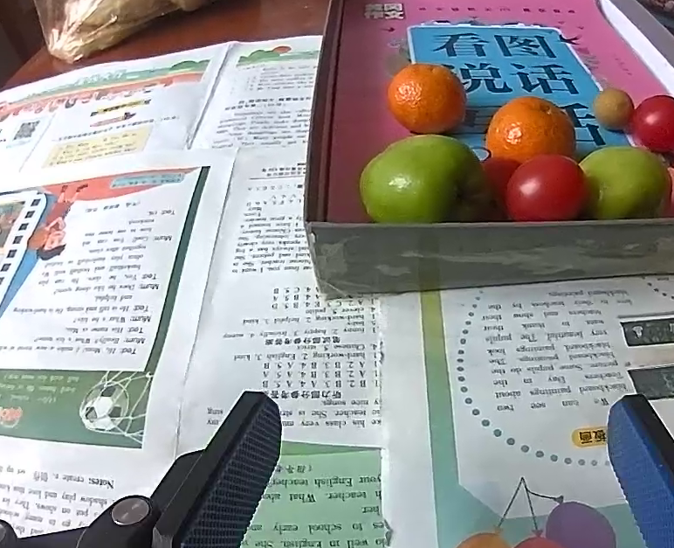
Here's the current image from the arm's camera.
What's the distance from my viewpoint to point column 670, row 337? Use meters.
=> 0.19 meters.
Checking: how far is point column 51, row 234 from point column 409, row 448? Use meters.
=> 0.22 meters.
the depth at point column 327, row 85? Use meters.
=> 0.28 meters.
